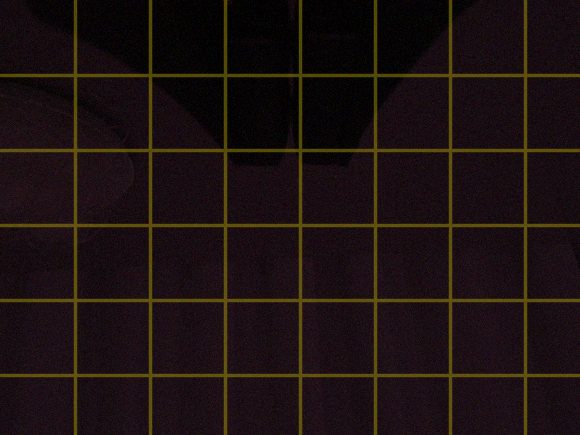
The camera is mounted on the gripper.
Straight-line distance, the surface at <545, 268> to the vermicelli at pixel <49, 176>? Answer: In the real scene, the surface at <545, 268> and the vermicelli at pixel <49, 176> are separated by 73.6 centimeters, point to point.
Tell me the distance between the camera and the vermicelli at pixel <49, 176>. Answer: In this image, the depth of the vermicelli at pixel <49, 176> is roughly 31.4 centimeters.
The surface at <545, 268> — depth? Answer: The surface at <545, 268> lies at roughly 74.2 centimeters from the camera.
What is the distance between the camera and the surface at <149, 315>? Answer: The surface at <149, 315> sits 70.1 centimeters from the camera.
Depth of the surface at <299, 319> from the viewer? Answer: Seen from the camera, the surface at <299, 319> lies at a depth of 69.6 centimeters.
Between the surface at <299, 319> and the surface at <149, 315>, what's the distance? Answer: Measured in 3D, the distance from the surface at <299, 319> to the surface at <149, 315> is 23.6 centimeters.
